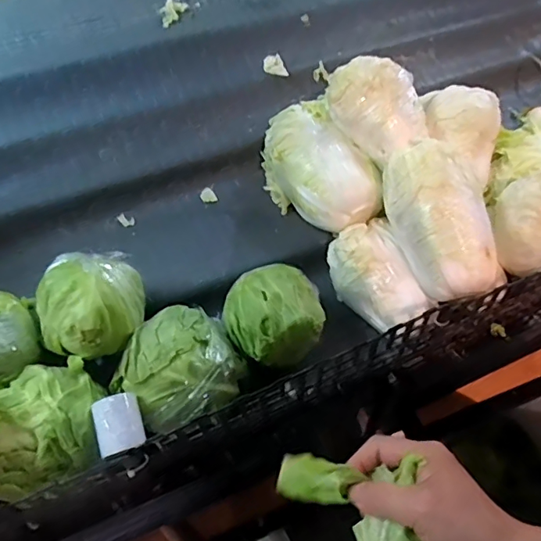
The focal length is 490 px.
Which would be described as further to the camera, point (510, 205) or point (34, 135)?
point (34, 135)

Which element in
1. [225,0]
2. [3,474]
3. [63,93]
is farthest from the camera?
[225,0]

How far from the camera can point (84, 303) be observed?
1.618 feet

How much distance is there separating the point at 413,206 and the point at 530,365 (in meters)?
0.47

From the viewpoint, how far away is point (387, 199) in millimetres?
580

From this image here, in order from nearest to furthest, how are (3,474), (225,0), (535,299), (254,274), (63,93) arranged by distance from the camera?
(3,474) → (254,274) → (535,299) → (63,93) → (225,0)

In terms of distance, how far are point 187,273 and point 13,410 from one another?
0.26 metres

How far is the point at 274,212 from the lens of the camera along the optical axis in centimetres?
70.7

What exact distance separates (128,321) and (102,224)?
8.46 inches

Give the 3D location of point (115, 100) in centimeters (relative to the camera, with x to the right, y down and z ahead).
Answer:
(-22.3, -24.5, 71.2)

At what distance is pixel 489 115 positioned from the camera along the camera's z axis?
626 millimetres

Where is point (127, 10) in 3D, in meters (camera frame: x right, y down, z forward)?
(-0.227, -0.414, 0.788)

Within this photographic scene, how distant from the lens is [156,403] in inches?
19.29

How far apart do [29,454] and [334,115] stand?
512mm

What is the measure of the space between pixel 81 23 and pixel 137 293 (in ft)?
1.59

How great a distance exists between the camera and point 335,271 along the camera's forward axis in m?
0.63

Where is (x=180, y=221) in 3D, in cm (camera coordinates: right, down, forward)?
(-13.0, -7.0, 71.1)

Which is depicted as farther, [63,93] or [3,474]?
[63,93]

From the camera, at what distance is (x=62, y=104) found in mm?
696

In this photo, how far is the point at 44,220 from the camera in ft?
2.22

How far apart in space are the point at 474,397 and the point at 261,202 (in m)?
0.48

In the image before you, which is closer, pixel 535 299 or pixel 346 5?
pixel 535 299

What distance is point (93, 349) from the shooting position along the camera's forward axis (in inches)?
19.81
